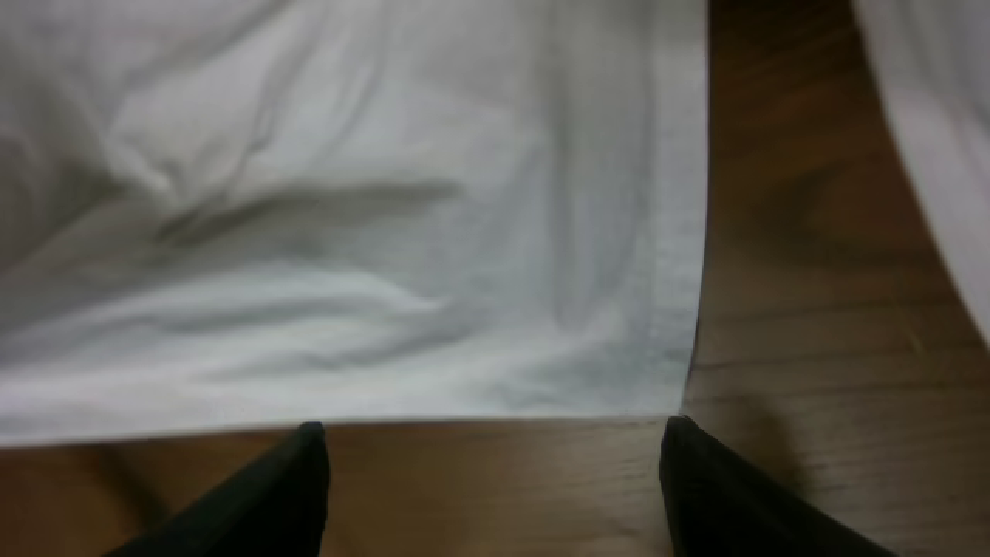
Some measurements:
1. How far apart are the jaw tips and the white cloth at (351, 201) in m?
0.21
